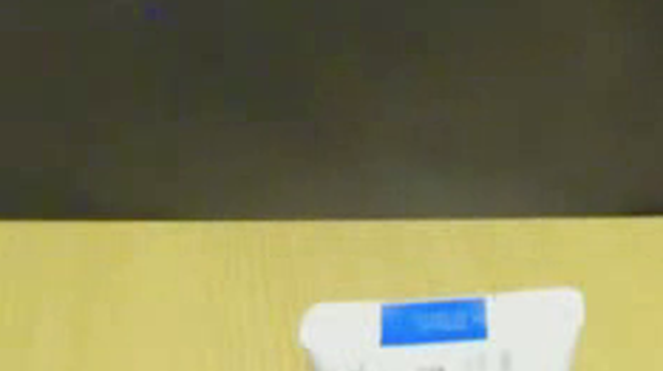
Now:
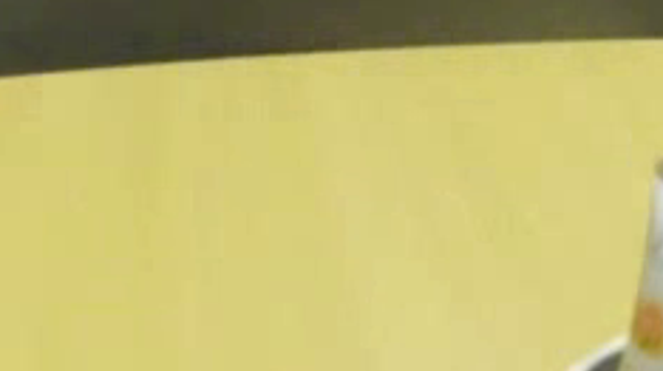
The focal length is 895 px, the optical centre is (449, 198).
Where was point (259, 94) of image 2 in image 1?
[67, 271]
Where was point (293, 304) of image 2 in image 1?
out of view
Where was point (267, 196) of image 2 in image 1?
out of view
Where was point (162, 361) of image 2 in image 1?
out of view
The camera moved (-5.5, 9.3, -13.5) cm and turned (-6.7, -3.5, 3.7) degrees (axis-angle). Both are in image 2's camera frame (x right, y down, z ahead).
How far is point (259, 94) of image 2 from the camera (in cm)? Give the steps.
Same point in image 1: (67, 271)
Lens distortion: too large to triangulate
Estimated depth ≈ 66.2 cm
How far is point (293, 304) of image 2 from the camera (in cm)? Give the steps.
Same point in image 1: out of view, so can't triangulate
Estimated depth ≈ 46.4 cm
